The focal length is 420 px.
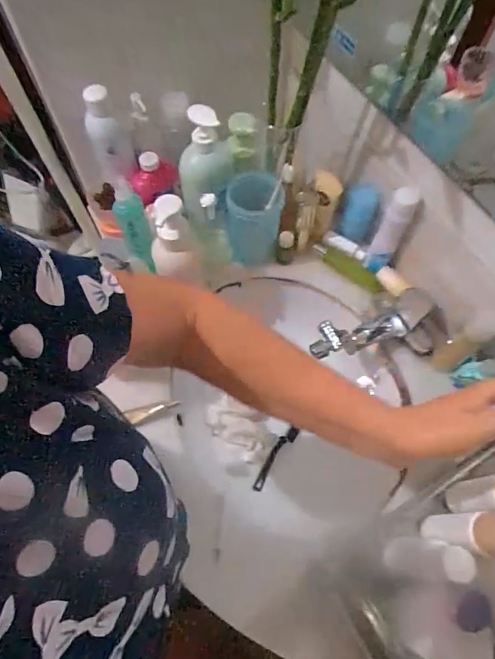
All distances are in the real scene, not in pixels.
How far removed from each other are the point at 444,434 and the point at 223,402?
16.91 inches

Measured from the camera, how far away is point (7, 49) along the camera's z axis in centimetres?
72.3

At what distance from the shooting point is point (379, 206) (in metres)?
0.644

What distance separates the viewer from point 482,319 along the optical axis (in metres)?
0.548

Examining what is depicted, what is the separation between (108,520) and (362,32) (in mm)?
839

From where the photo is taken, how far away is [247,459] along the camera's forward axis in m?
0.700

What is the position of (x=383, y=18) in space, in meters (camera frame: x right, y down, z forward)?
(0.221, -0.505, 0.674)

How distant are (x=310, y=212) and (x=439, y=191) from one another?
216 mm

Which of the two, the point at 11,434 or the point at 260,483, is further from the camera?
the point at 260,483

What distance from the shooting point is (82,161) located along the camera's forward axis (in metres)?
0.696

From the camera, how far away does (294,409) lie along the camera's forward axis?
1.218 ft

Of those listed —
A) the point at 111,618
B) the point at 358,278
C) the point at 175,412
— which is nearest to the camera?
the point at 111,618

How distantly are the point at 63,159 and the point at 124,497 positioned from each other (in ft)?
2.825

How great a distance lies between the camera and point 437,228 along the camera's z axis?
569 millimetres

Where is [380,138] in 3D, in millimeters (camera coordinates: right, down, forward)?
(196, -282, 612)

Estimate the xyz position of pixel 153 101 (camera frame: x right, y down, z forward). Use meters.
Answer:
(-0.153, -0.374, 0.681)

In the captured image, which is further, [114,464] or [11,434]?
[114,464]

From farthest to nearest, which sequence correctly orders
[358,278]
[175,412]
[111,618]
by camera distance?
[358,278]
[175,412]
[111,618]

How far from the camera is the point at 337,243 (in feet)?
2.364

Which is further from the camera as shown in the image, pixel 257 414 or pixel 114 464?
pixel 257 414

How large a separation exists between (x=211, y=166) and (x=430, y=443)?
50.8 cm

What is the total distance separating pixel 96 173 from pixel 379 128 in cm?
45.5

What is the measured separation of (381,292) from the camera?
70.5 centimetres
